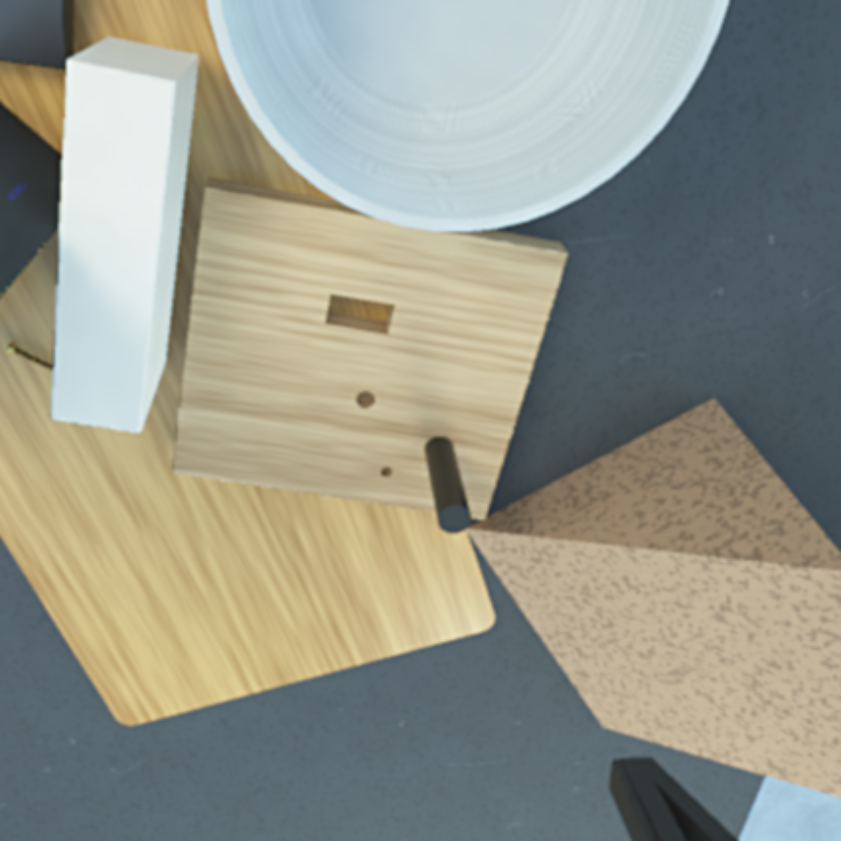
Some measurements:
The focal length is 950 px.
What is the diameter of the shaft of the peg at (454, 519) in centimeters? 1.3 cm
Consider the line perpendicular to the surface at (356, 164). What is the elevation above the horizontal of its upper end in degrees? 11 degrees
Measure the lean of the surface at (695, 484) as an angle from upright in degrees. 0 degrees
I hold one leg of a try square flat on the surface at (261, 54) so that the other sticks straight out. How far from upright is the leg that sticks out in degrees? 76 degrees
